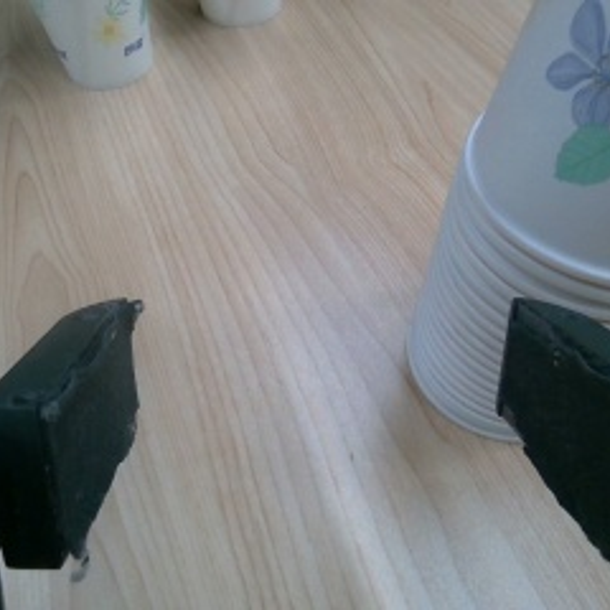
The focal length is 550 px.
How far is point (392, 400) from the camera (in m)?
0.208
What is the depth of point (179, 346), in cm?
22.5
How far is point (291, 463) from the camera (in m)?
0.196
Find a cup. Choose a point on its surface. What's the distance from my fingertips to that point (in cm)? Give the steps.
Where the fingertips would meet: at (317, 336), depth ≈ 11.2 cm
Cup: at (97, 29), depth ≈ 29.7 cm
Ahead = object depth - fingertip depth = 29.7 - 11.2 = 18.5 cm
Right of the fingertips ≈ -10.3 cm
Down from the fingertips ≈ -15.5 cm
Straight-line distance = √(ahead² + right² + down²) = √(18.5² + (-10.3)² + (-15.5)²) = 26.2 cm
